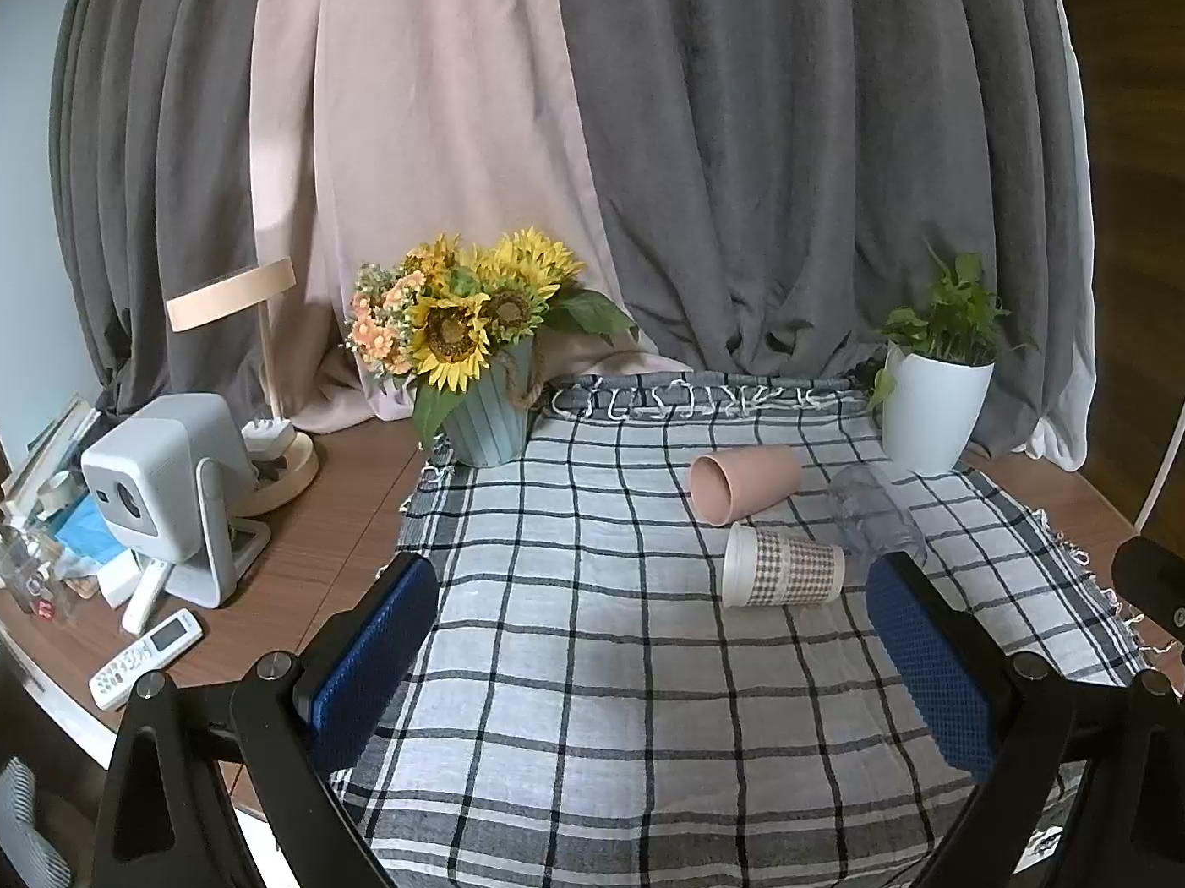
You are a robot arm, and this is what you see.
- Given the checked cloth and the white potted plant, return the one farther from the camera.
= white potted plant
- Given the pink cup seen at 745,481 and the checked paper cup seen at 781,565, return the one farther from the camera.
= pink cup
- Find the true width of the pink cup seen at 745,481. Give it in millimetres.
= 69
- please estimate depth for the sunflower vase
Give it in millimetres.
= 579
